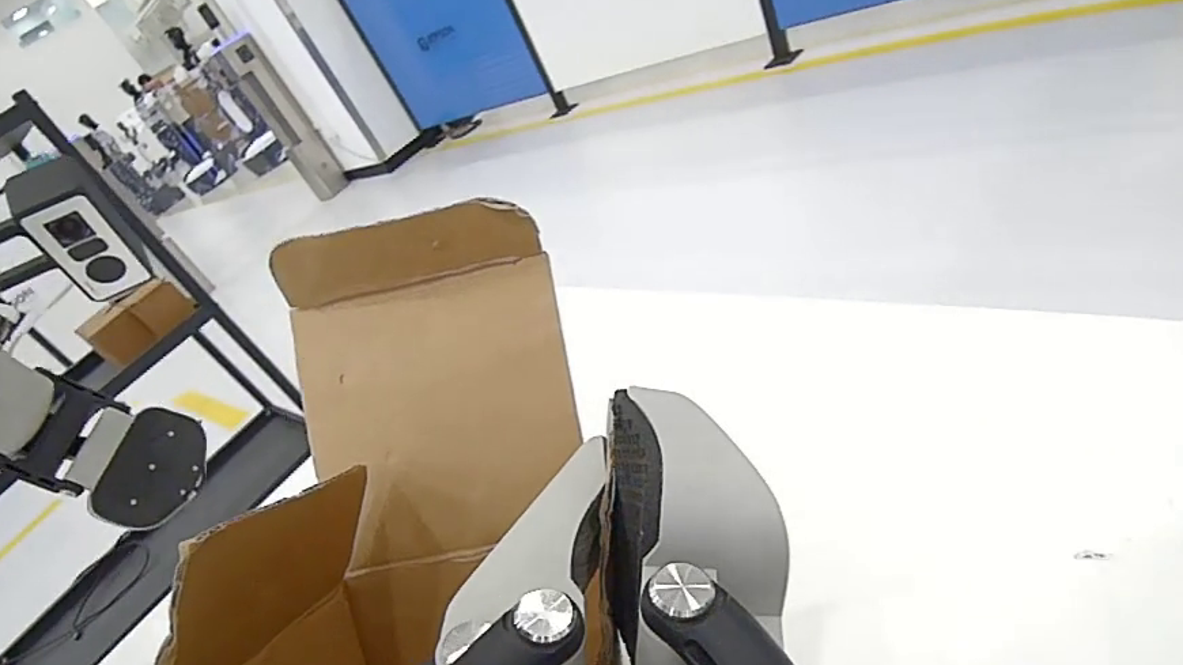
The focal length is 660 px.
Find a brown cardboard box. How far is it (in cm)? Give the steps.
Pixel: (158, 308)
Edges: (97, 351), (178, 286)
Apparent size = √((178 - 97)² + (351 - 286)²) = 104 px
True size ≈ 17.6 cm
Depth = focal length · true size / apparent size = 660 · 17.6 / 104 = 111.7 cm
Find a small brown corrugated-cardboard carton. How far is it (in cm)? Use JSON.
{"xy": [441, 416], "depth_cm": 17.2}
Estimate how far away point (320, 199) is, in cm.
393.0
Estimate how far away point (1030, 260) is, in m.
1.30
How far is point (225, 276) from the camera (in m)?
3.40
